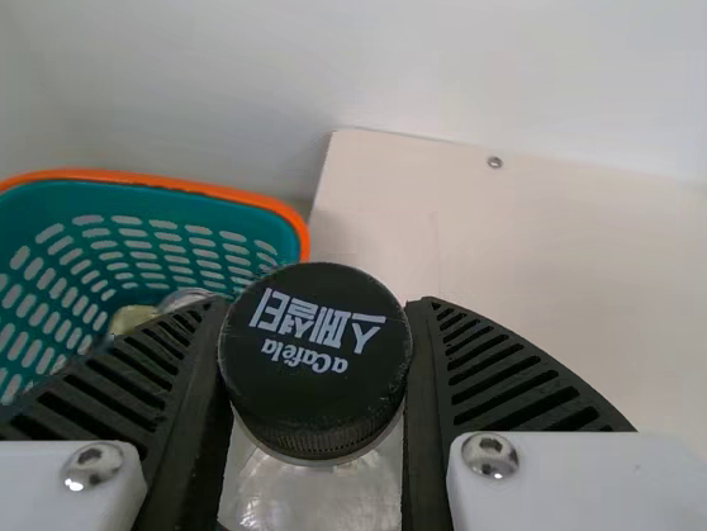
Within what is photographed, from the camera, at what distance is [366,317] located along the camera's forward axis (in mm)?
103

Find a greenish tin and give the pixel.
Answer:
(131, 318)

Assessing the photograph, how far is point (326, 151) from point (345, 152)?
0.055m

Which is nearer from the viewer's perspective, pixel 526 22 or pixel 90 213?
pixel 526 22

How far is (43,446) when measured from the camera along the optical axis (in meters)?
0.068

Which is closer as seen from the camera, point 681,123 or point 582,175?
point 681,123

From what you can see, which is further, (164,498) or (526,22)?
(526,22)

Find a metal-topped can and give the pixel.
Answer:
(184, 297)

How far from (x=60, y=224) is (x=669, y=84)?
556mm

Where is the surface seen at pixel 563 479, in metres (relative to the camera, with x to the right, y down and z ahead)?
(0.027, 0.028, 0.063)

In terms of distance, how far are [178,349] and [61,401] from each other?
2.3 centimetres

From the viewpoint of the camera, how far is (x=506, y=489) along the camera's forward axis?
6.2cm

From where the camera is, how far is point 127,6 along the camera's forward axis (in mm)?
444

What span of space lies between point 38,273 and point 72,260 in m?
0.038

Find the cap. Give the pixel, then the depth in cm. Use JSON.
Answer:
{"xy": [316, 342], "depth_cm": 10.0}

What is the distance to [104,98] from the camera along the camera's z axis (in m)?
0.542

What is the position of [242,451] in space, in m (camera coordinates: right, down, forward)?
(-0.024, 0.040, 0.107)

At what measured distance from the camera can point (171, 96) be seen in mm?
525

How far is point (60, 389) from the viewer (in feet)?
0.280

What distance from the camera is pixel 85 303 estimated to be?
0.505 m
